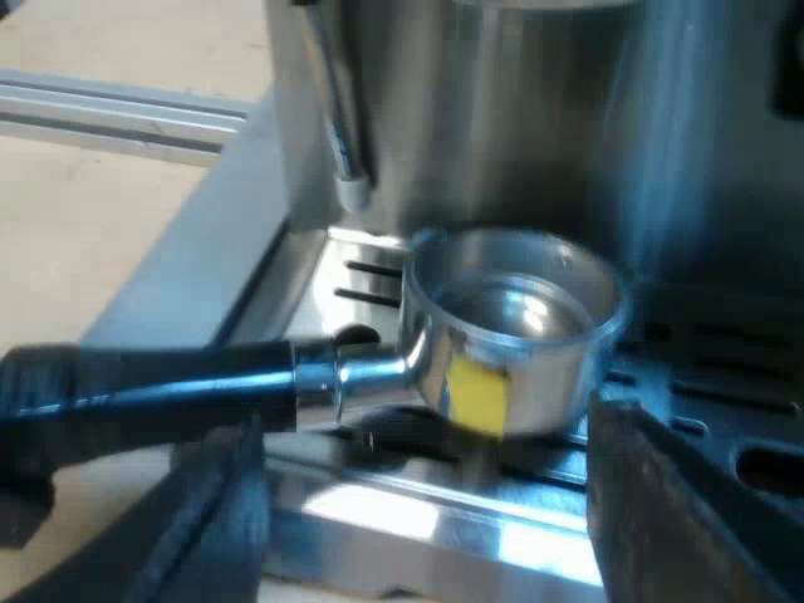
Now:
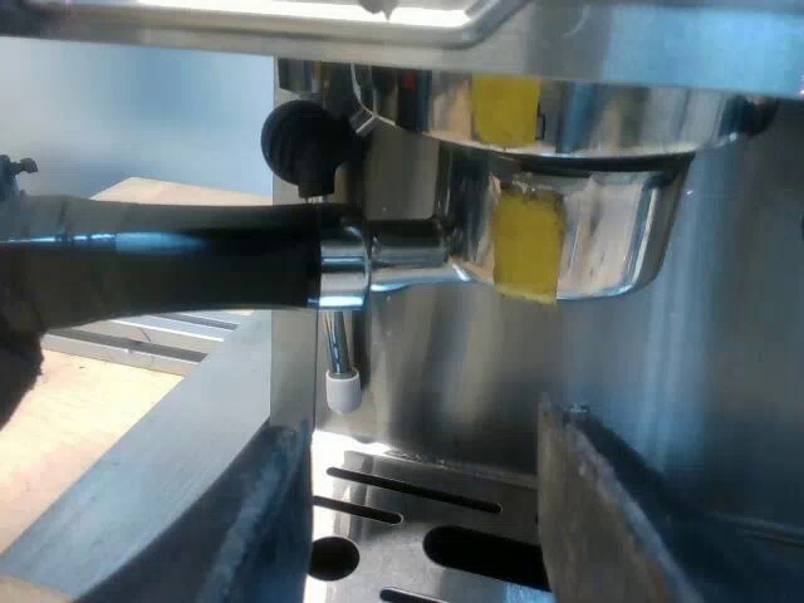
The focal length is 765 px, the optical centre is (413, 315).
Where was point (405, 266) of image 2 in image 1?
moved
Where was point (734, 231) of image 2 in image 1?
[728, 22]
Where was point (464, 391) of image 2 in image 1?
[467, 186]
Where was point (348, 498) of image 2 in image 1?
[366, 288]
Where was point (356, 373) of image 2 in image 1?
[364, 175]
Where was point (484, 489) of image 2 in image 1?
hidden
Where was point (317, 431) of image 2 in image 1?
[331, 228]
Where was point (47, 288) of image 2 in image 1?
moved
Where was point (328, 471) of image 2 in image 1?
[345, 264]
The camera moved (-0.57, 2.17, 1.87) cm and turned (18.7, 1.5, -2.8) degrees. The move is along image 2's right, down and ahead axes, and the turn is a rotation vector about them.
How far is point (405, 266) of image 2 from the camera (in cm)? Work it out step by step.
Same point in image 1: it moved, so can't triangulate
Depth by eye ≈ 19.7 cm
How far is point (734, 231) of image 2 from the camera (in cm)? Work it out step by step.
Same point in image 1: (728, 22)
Lens distortion: small
Without the rotation = (728, 22) rotated by (-18.7, -1.5, 2.8) degrees = (693, 300)
Disparity in y = 300 − 231 = 69 px
Pixels from centre = 300 − 315 = -15 px
Depth = (focal length × move down − pixels from centre × move ahead) ÷ disparity = (765 × 2.17 − (-15) × 1.87) ÷ 69 = (1660.05 − (-28.05)) ÷ 69 = 1688.1 ÷ 69 = 24.5 cm
